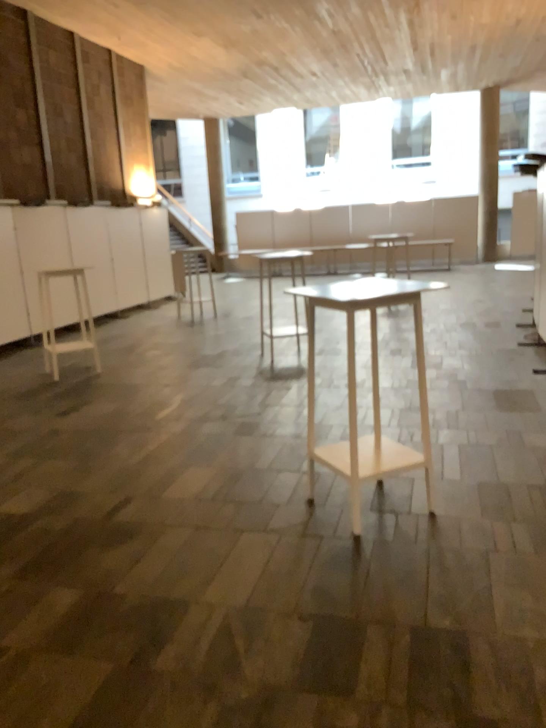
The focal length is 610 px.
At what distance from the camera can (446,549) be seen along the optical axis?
2.86 m

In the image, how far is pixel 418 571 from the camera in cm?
269

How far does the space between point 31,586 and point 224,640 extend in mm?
1002

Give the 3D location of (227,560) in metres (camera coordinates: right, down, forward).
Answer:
(-0.20, 0.94, 2.84)

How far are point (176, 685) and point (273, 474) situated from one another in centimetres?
178

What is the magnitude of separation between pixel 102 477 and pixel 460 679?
2564 millimetres

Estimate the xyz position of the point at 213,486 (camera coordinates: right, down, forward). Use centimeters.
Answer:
(-35, 78, 367)

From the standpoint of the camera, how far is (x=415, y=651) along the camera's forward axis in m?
2.17

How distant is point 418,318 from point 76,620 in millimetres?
2019

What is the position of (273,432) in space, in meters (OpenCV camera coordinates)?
(0.01, 0.55, 4.43)

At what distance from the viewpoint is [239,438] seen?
4.38 meters

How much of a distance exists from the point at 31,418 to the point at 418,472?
3.17m

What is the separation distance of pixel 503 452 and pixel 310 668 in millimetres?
2426

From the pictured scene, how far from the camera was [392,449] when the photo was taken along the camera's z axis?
3451mm

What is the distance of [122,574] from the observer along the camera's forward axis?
278 centimetres

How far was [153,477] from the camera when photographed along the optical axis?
3.86 m

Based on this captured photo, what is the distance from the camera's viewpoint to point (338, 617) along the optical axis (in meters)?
2.39

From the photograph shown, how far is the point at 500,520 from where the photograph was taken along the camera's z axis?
311 centimetres
